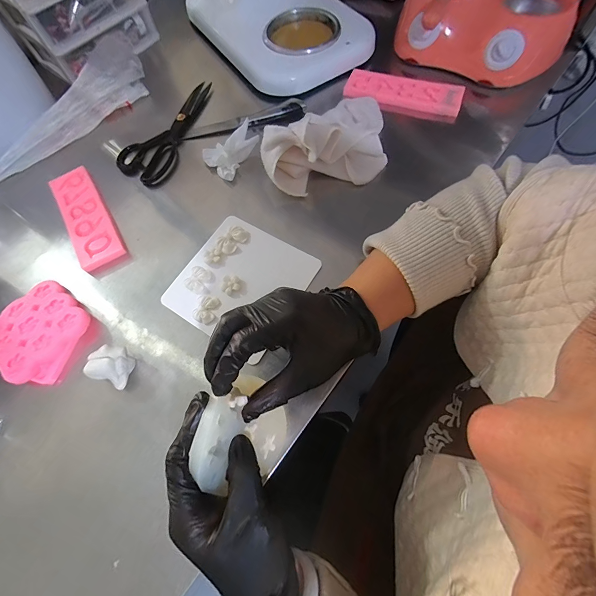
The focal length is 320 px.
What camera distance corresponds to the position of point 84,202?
420 millimetres

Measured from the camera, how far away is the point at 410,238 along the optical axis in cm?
30.4

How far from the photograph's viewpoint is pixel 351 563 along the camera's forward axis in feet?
1.386

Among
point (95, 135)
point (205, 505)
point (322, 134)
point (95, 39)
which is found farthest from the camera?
point (95, 135)

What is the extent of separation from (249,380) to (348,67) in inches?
20.31

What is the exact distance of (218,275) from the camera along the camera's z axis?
1.242 feet

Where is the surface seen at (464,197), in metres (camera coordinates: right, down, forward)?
(0.160, -0.098, 0.304)

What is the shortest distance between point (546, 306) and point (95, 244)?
48.4cm

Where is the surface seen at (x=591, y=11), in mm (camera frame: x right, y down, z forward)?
(419, -411, 436)

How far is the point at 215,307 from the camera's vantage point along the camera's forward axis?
0.361 metres

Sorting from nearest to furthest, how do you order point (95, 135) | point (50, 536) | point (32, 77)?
point (50, 536), point (32, 77), point (95, 135)

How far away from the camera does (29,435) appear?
12.65 inches

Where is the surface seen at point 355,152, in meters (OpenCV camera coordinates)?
(0.076, -0.198, 0.415)

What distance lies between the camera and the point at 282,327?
0.790 ft

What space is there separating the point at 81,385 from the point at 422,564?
14.49 inches

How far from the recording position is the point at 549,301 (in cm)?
26.4

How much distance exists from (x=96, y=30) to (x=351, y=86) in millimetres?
450

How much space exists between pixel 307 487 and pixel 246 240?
0.372m

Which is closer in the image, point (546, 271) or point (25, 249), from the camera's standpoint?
point (546, 271)

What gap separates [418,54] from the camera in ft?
1.581

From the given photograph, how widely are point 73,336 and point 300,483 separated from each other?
37.1 centimetres

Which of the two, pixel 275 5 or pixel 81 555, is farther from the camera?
pixel 275 5

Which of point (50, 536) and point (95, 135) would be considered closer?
point (50, 536)
